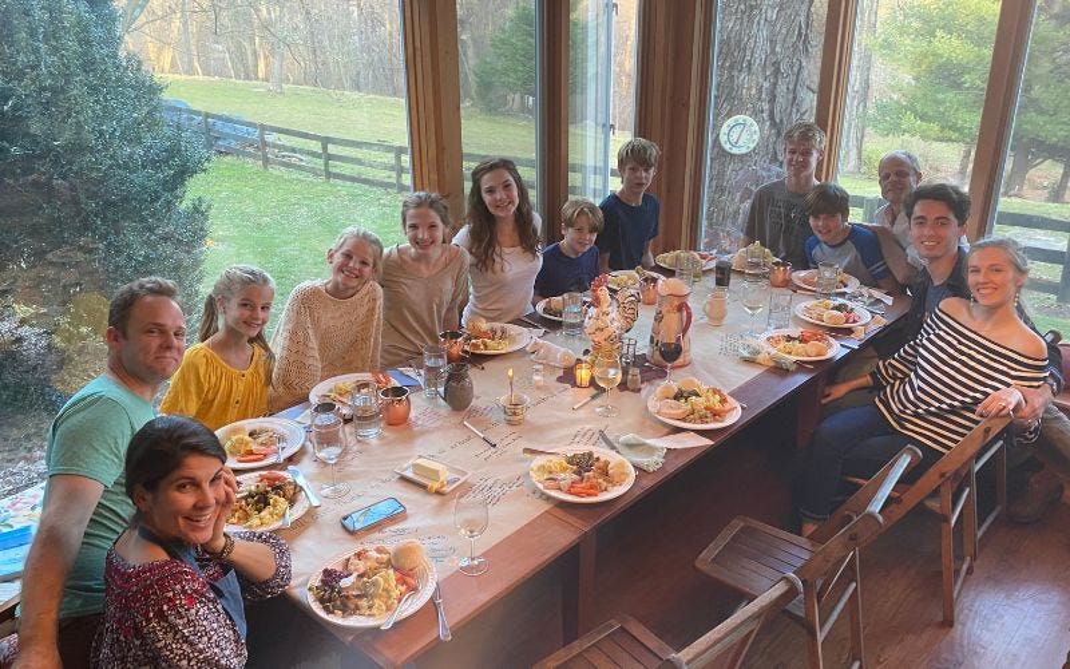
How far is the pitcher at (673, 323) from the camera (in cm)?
255.3
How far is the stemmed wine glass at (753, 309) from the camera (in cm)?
316.0
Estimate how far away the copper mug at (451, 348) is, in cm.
259.6
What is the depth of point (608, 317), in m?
2.465
